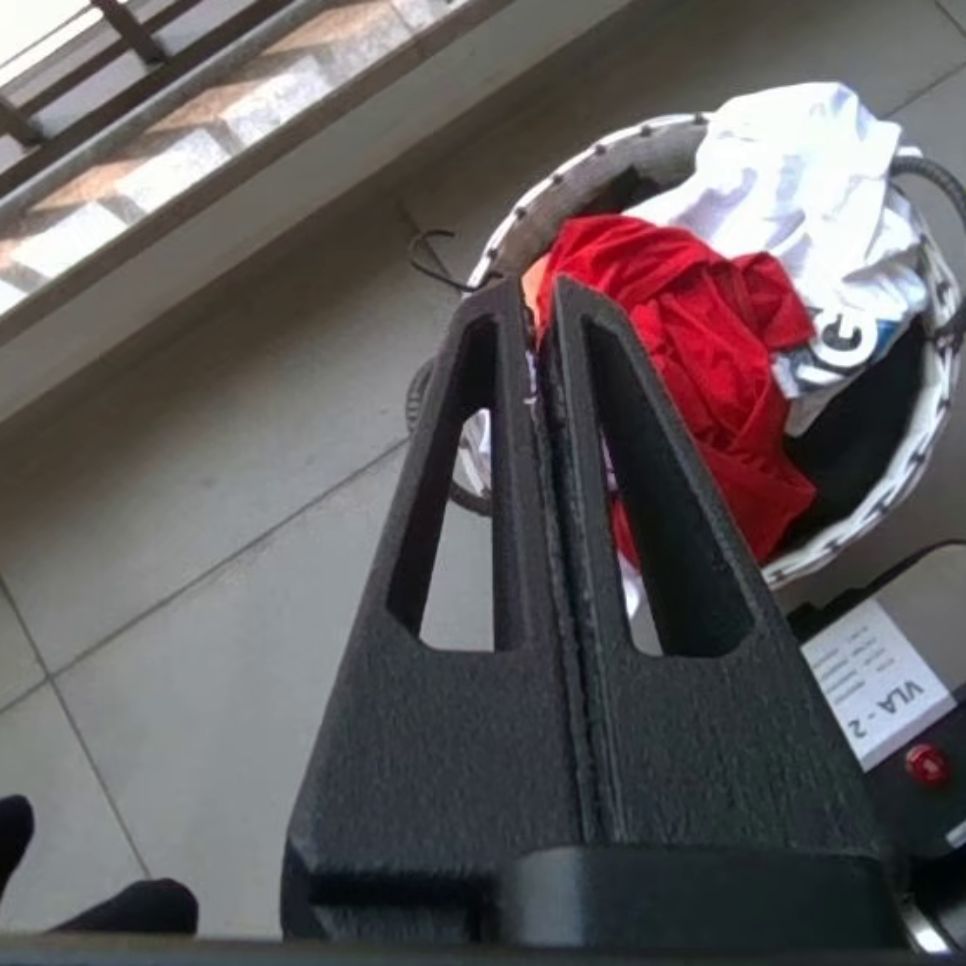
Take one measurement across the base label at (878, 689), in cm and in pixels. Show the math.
Actual span ≈ 10.2 cm
Edge pixels: (831, 623), (912, 737)
Apparent span = √((912 - 831)² + (737 - 623)²) = 140 px
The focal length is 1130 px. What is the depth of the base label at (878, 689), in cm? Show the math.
Distance = focal length · actual span / apparent span = 1130 · 10.2 / 140 = 82.3 cm
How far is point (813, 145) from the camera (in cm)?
84.7
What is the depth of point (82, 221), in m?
1.05
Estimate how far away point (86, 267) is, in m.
1.05
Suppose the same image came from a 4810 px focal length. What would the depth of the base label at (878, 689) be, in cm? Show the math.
Distance = focal length · actual span / apparent span = 4810 · 10.2 / 140 = 350.4 cm
